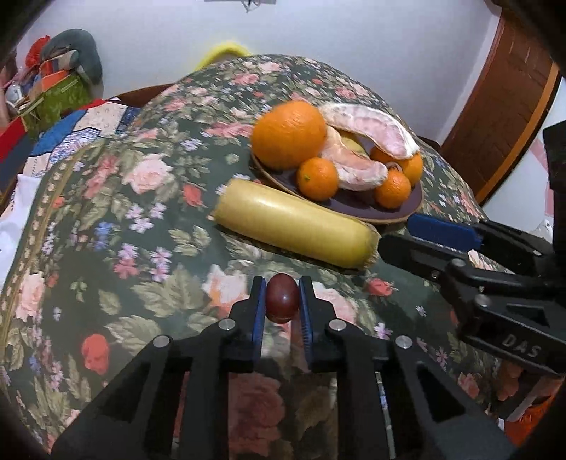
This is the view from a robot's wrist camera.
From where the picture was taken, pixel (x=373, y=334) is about 4.6 inches away.
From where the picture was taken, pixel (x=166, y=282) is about 4.4 inches away.
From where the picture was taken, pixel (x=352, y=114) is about 7.9 inches away.
